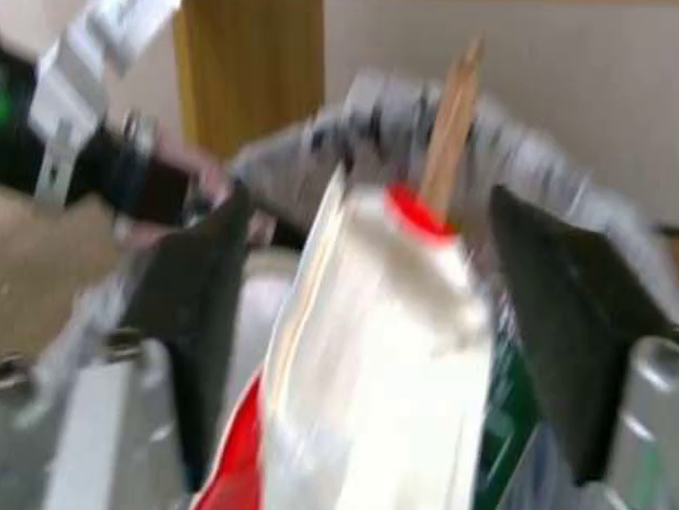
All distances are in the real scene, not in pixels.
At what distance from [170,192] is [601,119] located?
87.2 cm

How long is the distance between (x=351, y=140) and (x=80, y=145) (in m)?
0.130

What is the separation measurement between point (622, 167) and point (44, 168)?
0.953 metres

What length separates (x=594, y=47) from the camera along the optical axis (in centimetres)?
89.3

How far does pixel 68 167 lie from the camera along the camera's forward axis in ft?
0.813

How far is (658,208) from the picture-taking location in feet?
3.131

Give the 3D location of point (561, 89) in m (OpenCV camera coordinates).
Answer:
(0.390, -0.218, 0.930)

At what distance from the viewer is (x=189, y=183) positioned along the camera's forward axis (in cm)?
26.5

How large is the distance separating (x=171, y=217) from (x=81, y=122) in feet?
0.174

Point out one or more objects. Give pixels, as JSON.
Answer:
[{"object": "wrapper", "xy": [376, 420]}, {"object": "stick", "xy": [448, 134]}]

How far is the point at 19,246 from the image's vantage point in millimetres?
998

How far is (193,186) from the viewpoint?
0.266 meters

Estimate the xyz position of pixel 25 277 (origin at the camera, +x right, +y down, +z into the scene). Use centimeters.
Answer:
(-55.0, 2.9, 92.6)

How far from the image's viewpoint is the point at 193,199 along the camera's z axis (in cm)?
26.7

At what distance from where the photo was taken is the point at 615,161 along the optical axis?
945mm
